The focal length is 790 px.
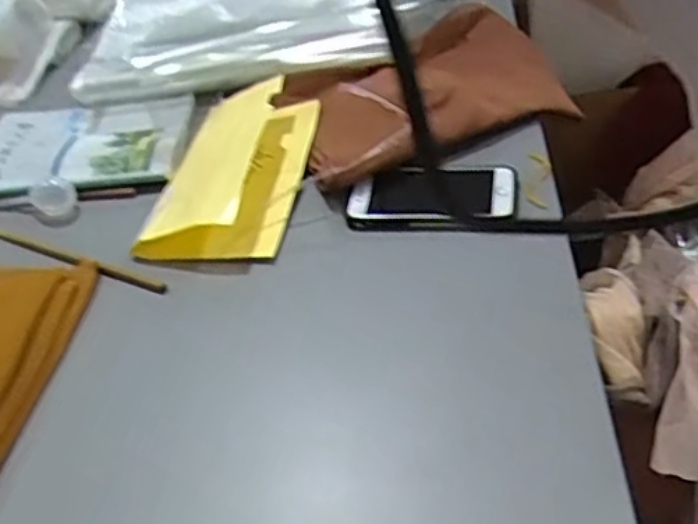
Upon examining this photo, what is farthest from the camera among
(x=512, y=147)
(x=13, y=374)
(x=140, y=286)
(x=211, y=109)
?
(x=211, y=109)

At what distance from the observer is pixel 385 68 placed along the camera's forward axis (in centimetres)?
75.6

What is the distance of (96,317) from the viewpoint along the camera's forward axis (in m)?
0.620

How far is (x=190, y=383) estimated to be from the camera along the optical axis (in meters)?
0.580

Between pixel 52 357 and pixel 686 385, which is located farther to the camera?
pixel 686 385

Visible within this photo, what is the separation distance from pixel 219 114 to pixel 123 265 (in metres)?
0.191

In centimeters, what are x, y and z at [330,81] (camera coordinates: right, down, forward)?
(-1.8, -17.6, 77.2)

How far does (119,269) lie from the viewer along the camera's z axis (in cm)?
64.9

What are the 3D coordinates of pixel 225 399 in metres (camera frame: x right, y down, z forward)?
(-0.090, 0.100, 0.576)

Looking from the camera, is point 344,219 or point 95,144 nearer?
point 344,219

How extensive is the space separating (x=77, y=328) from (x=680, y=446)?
49.4 cm

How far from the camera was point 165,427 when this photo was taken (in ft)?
1.850

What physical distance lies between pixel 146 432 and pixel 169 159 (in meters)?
0.272

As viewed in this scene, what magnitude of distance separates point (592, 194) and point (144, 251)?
0.602 metres

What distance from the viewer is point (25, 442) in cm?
54.5

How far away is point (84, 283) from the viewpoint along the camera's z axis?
638 millimetres

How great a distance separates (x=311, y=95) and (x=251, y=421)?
0.343 metres

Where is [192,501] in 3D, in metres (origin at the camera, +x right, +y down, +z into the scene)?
(-0.106, 0.163, 0.542)

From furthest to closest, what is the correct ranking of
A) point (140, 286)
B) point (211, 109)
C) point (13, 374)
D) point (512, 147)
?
point (211, 109) → point (512, 147) → point (140, 286) → point (13, 374)

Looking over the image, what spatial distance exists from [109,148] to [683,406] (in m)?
0.566

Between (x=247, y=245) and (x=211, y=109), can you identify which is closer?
(x=247, y=245)

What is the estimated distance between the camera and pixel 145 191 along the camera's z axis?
71.8 centimetres

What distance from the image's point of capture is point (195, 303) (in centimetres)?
62.3
